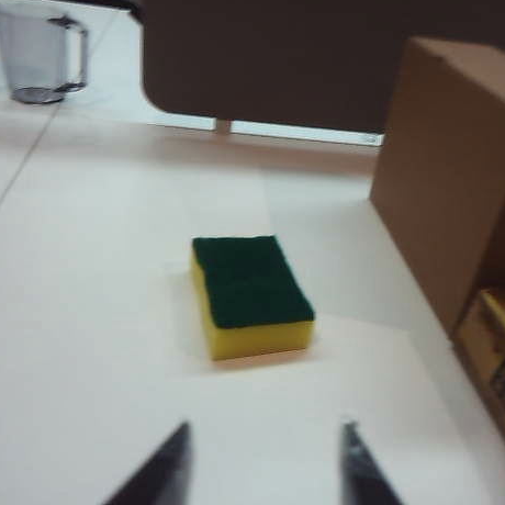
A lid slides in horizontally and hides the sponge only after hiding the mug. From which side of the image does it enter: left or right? Left.
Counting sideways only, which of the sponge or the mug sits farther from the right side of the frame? The mug.
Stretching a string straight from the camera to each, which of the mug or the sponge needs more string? The mug.
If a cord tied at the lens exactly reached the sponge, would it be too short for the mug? Yes.
